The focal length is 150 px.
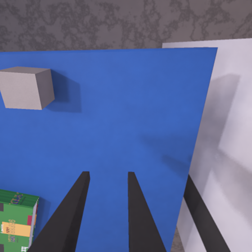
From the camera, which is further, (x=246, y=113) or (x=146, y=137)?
(x=246, y=113)

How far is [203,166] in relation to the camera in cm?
43.2

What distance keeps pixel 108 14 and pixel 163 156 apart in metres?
0.78

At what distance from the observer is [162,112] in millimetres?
188

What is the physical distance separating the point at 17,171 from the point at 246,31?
1108mm

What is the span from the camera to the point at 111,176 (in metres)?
0.23

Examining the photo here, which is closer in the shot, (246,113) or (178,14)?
(246,113)

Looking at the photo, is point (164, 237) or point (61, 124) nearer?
point (61, 124)

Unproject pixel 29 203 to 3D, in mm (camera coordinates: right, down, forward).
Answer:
(-148, 119, 235)

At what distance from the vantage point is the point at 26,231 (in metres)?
0.26

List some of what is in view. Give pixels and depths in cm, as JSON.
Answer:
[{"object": "block", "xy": [26, 87], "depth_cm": 13.6}]

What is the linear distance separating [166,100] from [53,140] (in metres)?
0.15

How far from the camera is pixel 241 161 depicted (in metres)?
0.29

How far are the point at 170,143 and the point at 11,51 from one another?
96.4 cm

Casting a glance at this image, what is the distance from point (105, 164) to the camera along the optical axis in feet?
0.73

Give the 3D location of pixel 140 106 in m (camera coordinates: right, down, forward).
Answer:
(0.018, -0.023, 0.183)

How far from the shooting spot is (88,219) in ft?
0.93

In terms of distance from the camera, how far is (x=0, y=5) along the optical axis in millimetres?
699
